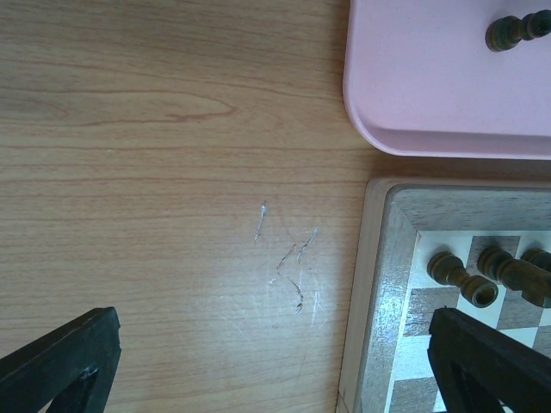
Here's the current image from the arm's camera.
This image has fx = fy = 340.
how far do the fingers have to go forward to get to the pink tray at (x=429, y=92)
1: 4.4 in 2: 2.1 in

1

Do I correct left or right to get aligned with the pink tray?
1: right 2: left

1

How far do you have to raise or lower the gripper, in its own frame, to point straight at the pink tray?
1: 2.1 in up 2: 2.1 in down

1

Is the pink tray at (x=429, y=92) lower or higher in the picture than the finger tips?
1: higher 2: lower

1

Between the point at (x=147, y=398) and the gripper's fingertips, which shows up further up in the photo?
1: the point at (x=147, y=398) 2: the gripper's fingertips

2

